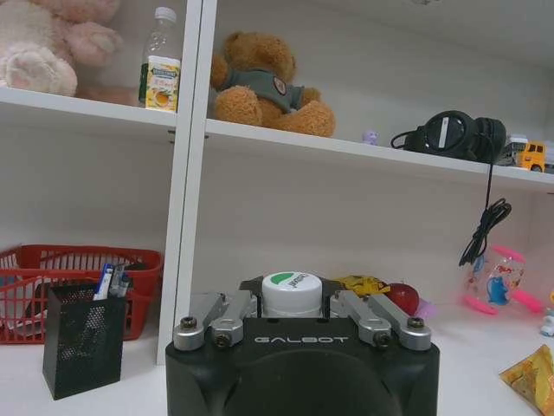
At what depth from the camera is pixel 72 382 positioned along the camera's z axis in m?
0.382

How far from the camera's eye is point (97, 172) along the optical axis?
633 mm

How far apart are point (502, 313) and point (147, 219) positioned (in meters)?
0.902

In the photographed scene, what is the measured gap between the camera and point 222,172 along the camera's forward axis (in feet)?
2.305

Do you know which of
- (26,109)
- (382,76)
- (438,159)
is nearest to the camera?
(26,109)

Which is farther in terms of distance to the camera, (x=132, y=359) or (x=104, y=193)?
(x=104, y=193)

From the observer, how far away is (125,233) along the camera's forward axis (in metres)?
0.658

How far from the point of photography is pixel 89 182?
0.631m

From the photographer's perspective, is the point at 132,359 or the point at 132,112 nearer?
the point at 132,112

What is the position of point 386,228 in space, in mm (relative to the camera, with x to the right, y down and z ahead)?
(276, 42, 828)

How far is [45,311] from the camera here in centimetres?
47.4

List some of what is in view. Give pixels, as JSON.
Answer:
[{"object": "small green-capped bottle", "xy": [292, 293]}]

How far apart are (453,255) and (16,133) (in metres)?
1.013

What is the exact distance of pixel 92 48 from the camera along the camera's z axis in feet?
1.627

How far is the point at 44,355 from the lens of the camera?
0.412 metres

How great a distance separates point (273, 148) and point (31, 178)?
1.444ft

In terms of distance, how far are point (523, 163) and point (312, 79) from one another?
51.8 centimetres

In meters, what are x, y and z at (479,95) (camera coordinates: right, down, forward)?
(0.537, -0.301, 0.874)
